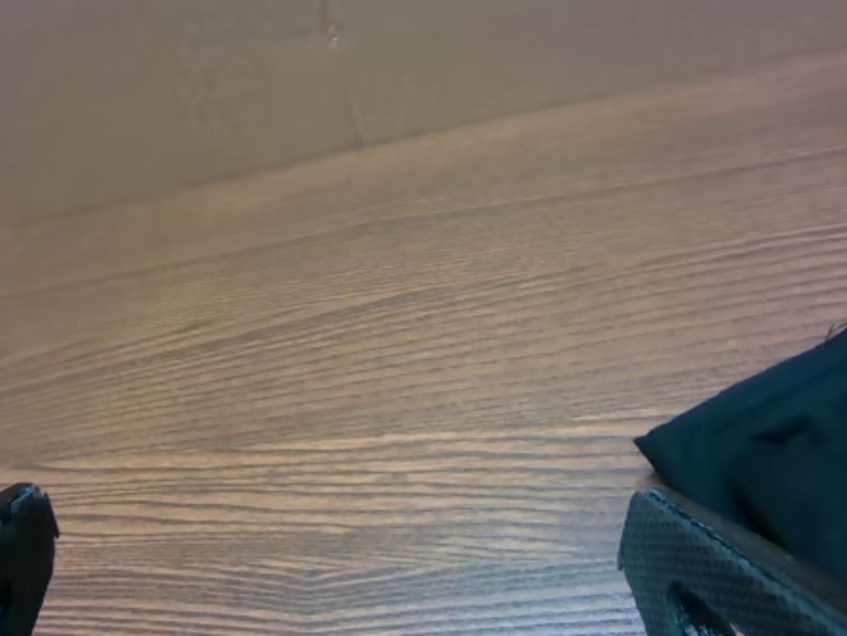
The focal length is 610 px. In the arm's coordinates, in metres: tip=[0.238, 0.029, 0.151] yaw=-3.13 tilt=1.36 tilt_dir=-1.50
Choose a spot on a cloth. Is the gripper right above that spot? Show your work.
Cloth: pixel (810, 453)
Going straight down, the gripper lands: below the picture
Gap right in the picture ≈ 0.148 m
Gap up in the picture ≈ 0.098 m
Picture right, in the arm's axes = (cos(yaw), sin(yaw)) = (cos(-3.13), sin(-3.13)) = (-1.000, -0.012)
Picture up, in the arm's axes = (-sin(yaw), cos(yaw)) = (0.012, -1.000)
Move = gap right × picture right + gap up × picture up = 0.148 × (-1.000, -0.012) + 0.098 × (0.012, -1.000) = (-0.147, -0.100) m
New position = tip + move = (0.238, 0.029) + (-0.147, -0.100) = (0.091, -0.071) m
Length of the move = √((-0.147)² + (-0.100)²) = 0.178 m
Lined up (within 0.02 m)? 0.178 ≥ 0.02, so no
